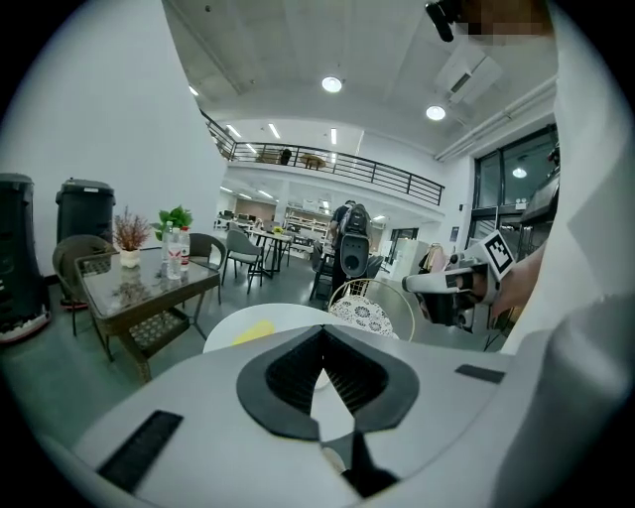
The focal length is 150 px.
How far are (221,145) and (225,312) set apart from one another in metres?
5.61

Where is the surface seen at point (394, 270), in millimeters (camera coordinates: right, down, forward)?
(2900, 684, 5487)

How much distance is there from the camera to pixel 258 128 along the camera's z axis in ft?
16.54

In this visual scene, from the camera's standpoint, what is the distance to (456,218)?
3.61 meters

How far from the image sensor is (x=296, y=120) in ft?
14.76

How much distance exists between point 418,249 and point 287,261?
4419mm

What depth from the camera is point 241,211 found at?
7.33 metres

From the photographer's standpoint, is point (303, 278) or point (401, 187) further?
point (401, 187)

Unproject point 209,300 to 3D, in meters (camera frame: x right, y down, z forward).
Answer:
(-1.240, 0.533, 1.424)

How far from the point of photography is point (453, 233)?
368.8 cm

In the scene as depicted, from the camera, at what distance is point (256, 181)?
5.11 metres

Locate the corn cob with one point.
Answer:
(253, 332)

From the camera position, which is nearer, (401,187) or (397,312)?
(397,312)

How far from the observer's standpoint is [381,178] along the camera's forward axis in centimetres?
438.2

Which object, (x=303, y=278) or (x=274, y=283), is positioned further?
(x=303, y=278)

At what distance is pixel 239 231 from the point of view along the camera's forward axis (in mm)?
1647

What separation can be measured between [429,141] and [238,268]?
685.5cm

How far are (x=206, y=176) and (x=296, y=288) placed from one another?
2798mm
